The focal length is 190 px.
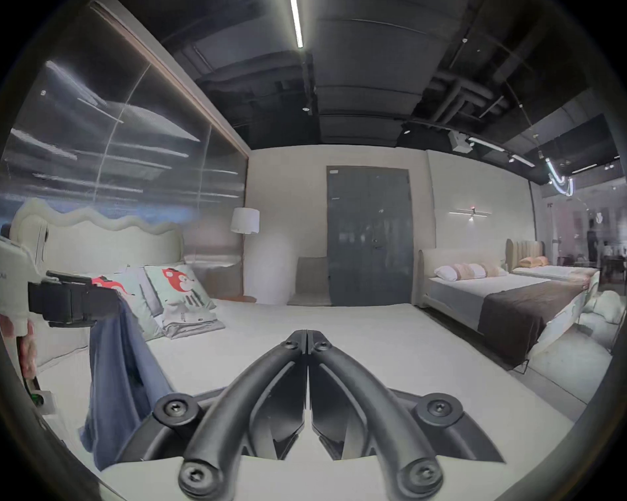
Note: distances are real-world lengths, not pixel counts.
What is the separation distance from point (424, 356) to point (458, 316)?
1.636 metres

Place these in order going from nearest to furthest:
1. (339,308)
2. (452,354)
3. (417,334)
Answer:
(452,354) → (417,334) → (339,308)

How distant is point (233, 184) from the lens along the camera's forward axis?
8.587 feet

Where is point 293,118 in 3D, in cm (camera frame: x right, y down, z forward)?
(-37.3, -247.1, 296.8)

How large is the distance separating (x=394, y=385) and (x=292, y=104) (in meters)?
4.112

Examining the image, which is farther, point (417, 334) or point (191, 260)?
point (191, 260)

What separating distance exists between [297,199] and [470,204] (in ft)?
10.550

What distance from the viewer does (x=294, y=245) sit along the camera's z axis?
293.9 cm

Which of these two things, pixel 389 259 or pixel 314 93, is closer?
pixel 314 93

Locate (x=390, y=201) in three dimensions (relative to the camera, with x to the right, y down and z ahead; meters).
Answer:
(1.257, -0.790, 2.838)

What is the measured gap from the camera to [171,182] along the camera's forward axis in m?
1.347

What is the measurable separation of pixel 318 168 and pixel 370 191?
0.926m

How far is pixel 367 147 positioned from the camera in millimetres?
2863

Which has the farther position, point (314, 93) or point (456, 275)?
point (456, 275)

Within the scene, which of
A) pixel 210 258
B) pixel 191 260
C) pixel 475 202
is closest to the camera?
pixel 191 260

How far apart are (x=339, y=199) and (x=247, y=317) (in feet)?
7.715

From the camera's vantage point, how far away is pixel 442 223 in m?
2.736

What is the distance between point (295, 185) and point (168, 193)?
1.995 meters

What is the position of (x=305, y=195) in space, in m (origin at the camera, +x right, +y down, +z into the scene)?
(-0.130, -0.889, 2.944)

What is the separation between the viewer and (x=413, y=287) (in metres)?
2.804

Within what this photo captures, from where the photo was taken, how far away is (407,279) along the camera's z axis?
9.247 ft

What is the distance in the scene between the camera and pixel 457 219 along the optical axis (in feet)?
8.866

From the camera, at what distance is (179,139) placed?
1.351 m
